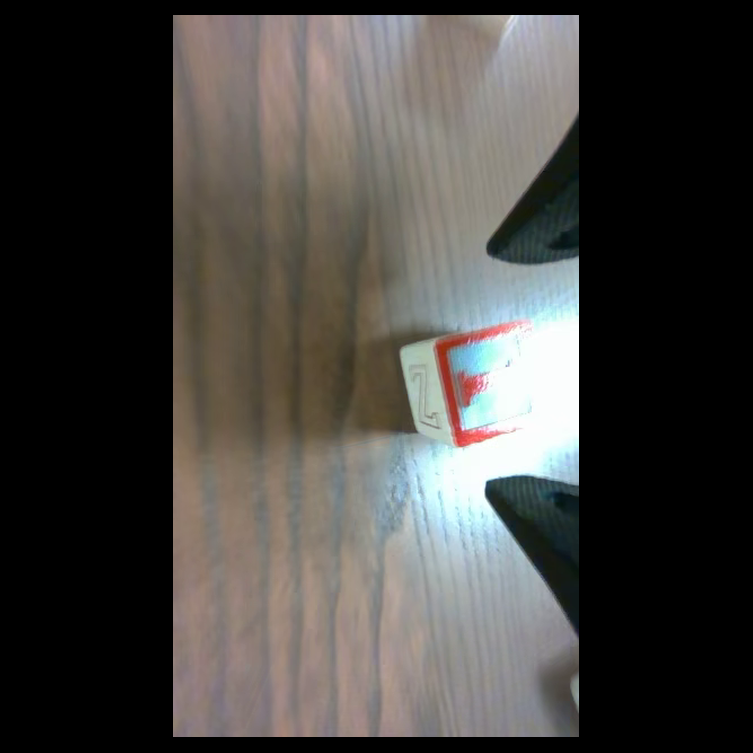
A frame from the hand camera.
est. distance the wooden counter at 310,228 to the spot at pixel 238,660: 5.4 in
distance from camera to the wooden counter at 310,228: 4.7 in
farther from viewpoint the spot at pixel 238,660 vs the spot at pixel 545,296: The spot at pixel 545,296
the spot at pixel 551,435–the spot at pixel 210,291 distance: 5.1 in
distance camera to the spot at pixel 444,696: 5.0 in
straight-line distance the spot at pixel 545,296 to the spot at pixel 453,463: 2.8 in
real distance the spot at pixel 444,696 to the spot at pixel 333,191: 7.0 in
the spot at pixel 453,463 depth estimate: 5.1 in
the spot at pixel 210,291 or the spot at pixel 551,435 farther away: The spot at pixel 551,435
